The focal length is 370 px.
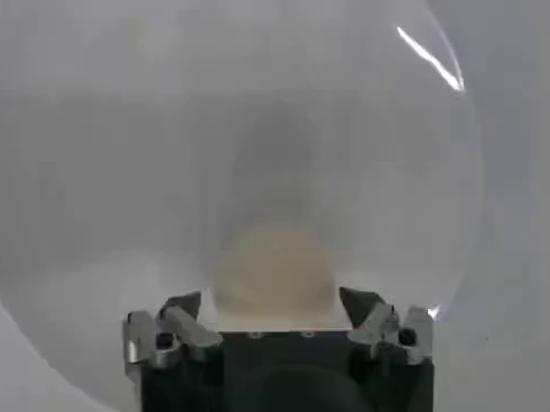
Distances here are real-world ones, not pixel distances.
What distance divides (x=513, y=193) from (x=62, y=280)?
32.7cm

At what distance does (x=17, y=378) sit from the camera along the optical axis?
0.21 meters

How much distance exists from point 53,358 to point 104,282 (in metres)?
0.05

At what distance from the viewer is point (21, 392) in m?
0.21

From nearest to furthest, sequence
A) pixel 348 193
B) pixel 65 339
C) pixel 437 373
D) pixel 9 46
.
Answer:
pixel 9 46 → pixel 65 339 → pixel 348 193 → pixel 437 373

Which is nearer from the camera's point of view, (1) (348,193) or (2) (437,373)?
(1) (348,193)

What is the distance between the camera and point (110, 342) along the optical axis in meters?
0.21

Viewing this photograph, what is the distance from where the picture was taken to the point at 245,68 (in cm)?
22.9

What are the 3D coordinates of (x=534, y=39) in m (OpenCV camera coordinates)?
(0.200, -0.128, 0.292)

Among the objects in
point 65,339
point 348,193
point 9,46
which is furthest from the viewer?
point 348,193

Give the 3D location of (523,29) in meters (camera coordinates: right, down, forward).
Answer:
(0.190, -0.135, 0.289)

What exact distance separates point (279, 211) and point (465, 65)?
17.9cm

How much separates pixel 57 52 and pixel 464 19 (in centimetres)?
27.6

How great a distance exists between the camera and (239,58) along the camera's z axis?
228mm

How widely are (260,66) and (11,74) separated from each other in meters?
0.14

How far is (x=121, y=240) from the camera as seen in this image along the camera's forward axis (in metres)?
0.21

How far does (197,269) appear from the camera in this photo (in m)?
0.23

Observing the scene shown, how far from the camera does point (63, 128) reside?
200 millimetres

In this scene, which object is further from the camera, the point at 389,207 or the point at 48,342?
the point at 389,207

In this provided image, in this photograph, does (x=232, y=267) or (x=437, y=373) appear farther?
(x=437, y=373)

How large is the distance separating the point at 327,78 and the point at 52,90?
0.17 metres

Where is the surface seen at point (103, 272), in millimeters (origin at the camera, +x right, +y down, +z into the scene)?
(-102, 40, 211)

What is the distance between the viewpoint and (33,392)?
20.8 centimetres
